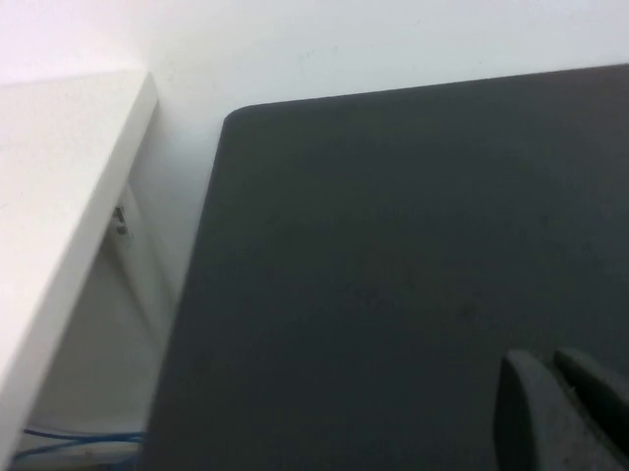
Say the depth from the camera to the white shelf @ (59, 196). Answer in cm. Close to 43.4cm.
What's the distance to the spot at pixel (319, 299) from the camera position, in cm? It's 41.4cm away.
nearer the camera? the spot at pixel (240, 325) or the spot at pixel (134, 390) Closer: the spot at pixel (240, 325)
